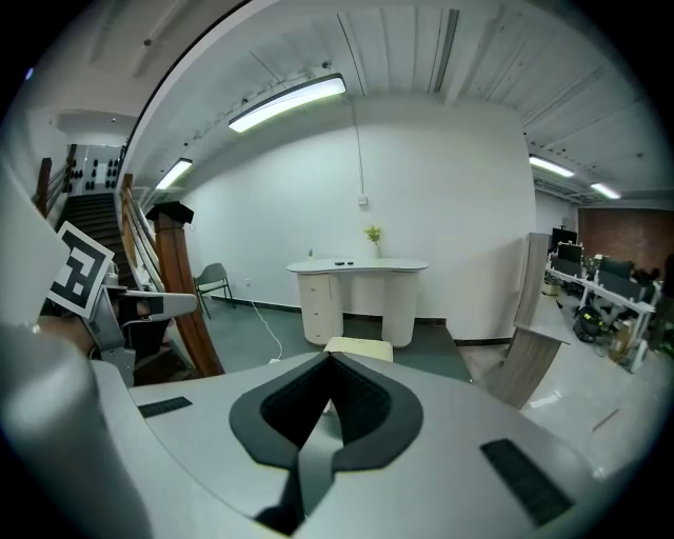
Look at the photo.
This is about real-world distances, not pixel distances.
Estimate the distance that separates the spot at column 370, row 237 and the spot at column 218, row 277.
about 6.9 feet
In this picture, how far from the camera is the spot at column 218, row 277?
about 6.4 feet
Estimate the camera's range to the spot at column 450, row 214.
about 4.1 feet
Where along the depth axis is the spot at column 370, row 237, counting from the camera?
about 4.8 feet
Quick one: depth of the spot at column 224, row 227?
about 6.9 feet
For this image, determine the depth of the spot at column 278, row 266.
about 6.4 feet
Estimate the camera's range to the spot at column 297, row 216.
about 5.6 feet
